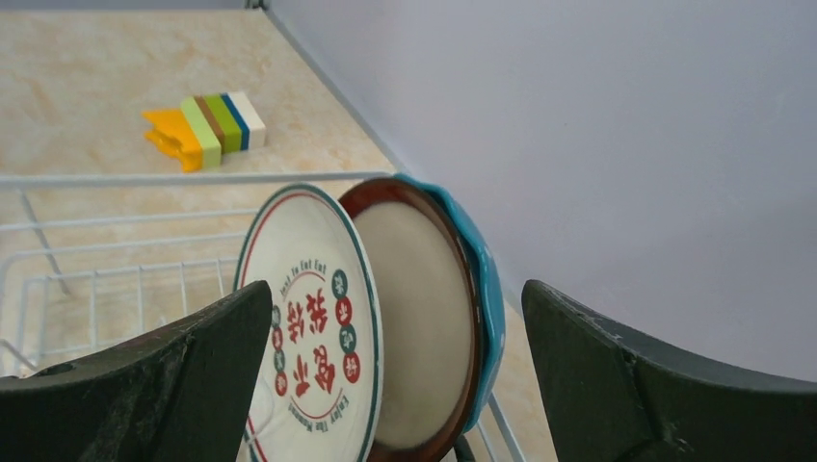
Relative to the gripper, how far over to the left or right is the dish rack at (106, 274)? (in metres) 0.252m left
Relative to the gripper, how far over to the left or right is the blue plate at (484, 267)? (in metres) 0.047m right
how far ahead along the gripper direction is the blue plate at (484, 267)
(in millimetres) Roughly 57mm
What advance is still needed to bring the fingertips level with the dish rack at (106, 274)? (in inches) Roughly 4.7in
